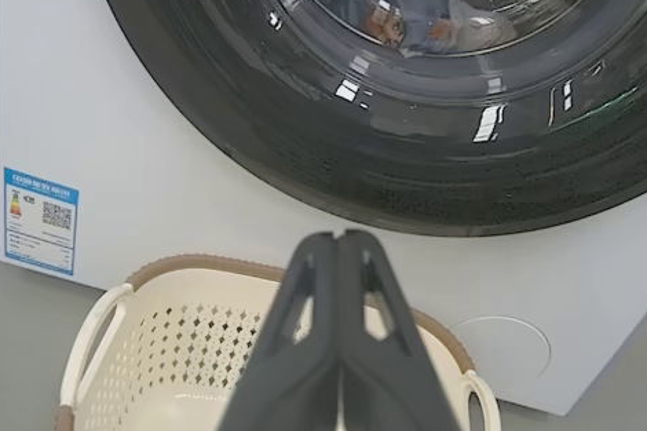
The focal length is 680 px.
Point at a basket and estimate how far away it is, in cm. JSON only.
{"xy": [147, 383], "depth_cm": 55.9}
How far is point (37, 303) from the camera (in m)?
0.619
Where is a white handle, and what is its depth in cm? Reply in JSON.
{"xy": [117, 293], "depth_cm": 47.8}
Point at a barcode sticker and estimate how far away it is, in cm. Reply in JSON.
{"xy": [37, 204], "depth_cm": 58.0}
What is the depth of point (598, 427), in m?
0.694
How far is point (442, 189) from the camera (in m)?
0.482
